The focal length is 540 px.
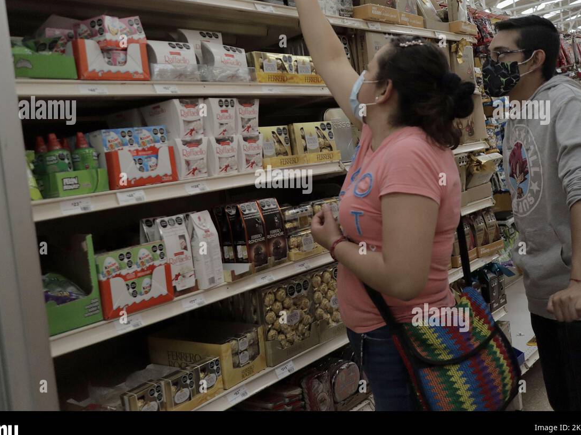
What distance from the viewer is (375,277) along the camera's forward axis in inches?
53.7

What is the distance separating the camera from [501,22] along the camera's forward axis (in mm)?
2126

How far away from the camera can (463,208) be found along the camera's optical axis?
3485 mm

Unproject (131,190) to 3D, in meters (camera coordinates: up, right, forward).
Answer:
(0.09, -0.52, 1.78)

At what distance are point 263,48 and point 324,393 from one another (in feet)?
5.92

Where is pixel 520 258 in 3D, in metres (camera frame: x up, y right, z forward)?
(-0.15, 0.85, 2.02)

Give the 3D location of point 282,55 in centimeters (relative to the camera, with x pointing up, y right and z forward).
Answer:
(73, -4, 243)

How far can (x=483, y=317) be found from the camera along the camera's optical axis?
1579 mm

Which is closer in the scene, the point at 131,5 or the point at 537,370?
the point at 131,5

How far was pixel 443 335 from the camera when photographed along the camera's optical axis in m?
1.47

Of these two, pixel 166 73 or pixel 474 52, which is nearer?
pixel 166 73

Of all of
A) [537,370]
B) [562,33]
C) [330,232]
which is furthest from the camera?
[562,33]

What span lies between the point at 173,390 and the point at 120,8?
143 cm

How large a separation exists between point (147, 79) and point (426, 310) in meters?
1.18

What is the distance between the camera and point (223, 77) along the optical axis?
2.13m

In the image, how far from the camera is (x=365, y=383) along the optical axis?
2.80 meters

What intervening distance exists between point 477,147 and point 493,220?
21.4 inches

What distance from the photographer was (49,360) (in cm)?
143

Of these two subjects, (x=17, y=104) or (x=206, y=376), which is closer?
(x=17, y=104)

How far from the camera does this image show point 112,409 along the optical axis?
5.83 ft

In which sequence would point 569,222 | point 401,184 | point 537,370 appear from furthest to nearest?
point 537,370
point 569,222
point 401,184

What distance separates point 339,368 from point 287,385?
288mm

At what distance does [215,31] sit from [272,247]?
3.37ft
